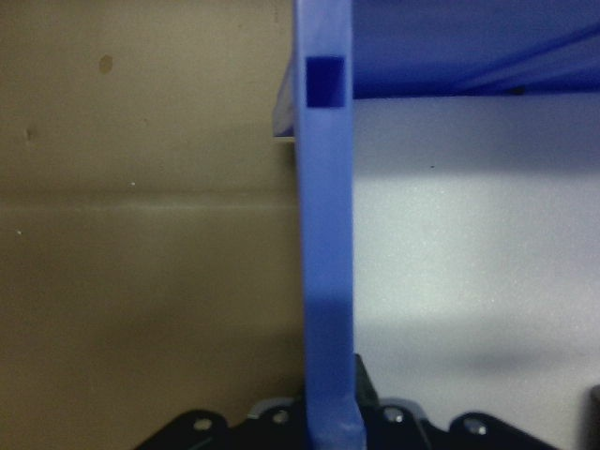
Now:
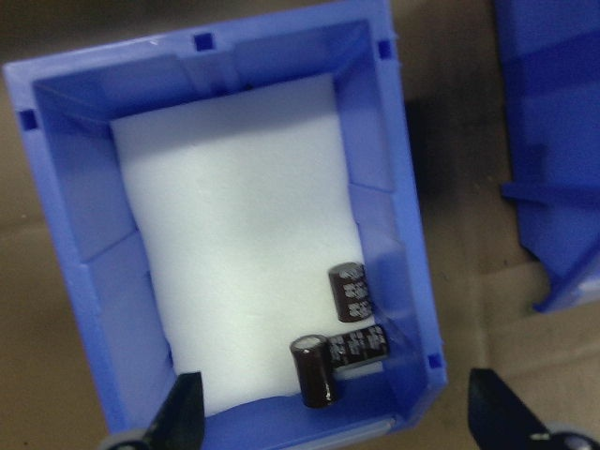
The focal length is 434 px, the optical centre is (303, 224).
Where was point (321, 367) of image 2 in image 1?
out of view
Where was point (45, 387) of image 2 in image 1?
[106, 418]
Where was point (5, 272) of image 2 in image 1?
[92, 254]
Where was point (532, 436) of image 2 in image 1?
on the gripper
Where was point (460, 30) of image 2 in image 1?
out of view
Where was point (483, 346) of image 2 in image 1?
out of view
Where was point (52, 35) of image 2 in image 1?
out of view
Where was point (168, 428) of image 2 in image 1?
on the gripper
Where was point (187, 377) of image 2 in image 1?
on the gripper
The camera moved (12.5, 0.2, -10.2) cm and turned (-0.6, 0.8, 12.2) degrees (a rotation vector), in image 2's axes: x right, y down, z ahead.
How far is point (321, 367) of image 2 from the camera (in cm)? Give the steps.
Same point in image 1: out of view, so can't triangulate
Estimated depth ≈ 34.2 cm
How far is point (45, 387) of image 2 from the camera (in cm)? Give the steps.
Same point in image 1: (106, 418)
Lens distortion: small
Without the rotation = (106, 418) rotated by (0.6, -0.8, -12.2) degrees = (145, 452)
Shift in x = 145 - 45 = 100 px
Pixels from centre = 145 - 303 = -158 px
Depth = (focal length · move right - pixels from centre · move ahead) / shift = (434 · 12.5 - (-158) · (-10.2)) / 100 = (5425 - 1611.6) / 100 = 3813.4 / 100 = 38.1 cm
